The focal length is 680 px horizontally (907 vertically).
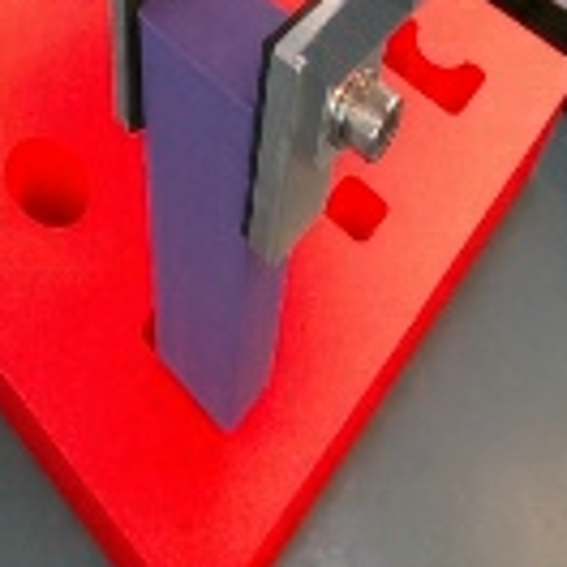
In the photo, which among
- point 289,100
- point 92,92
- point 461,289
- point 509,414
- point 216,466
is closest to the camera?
point 289,100

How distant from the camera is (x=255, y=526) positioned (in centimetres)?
19.3

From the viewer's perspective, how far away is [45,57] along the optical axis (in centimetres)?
26.1

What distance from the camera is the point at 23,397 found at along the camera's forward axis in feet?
0.66

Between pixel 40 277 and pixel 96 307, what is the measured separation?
0.02 m

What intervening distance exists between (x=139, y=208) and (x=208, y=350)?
6.9 cm

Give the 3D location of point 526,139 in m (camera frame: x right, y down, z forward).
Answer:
(0.091, -0.041, 0.273)

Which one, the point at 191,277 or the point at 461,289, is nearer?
the point at 191,277

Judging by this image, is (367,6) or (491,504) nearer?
(367,6)

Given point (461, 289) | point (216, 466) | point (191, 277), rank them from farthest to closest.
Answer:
1. point (461, 289)
2. point (216, 466)
3. point (191, 277)

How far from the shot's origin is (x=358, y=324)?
227mm

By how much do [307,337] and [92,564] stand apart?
0.10 meters

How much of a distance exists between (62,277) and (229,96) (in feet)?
0.38

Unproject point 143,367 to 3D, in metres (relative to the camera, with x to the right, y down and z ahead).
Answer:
(-0.044, 0.020, 0.210)

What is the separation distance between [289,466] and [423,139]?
0.377 ft

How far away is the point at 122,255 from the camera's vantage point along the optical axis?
0.743ft

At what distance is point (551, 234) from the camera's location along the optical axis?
321mm

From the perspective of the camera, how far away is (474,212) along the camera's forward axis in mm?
254

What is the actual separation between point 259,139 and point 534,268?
0.21 metres

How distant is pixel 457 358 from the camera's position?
286 millimetres

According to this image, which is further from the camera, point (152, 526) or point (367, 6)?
point (152, 526)

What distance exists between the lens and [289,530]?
0.23 m

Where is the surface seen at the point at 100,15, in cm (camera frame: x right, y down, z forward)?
(-7.7, -8.5, 27.5)
